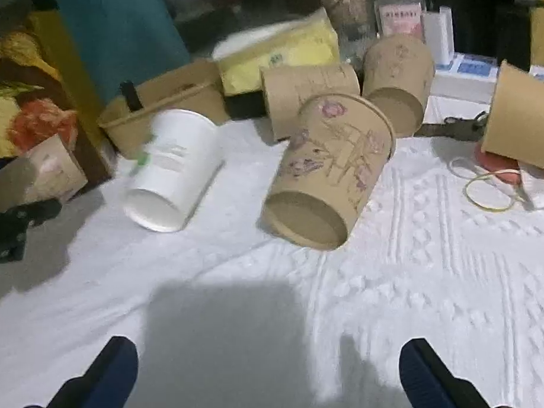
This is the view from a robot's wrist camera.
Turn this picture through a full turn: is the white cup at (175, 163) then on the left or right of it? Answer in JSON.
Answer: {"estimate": "left"}
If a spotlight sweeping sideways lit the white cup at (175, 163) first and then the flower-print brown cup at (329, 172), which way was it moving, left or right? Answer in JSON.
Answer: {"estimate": "right"}
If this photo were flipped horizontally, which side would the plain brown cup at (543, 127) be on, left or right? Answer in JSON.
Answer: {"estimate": "left"}
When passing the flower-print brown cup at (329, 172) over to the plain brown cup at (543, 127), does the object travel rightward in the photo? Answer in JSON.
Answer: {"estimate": "yes"}
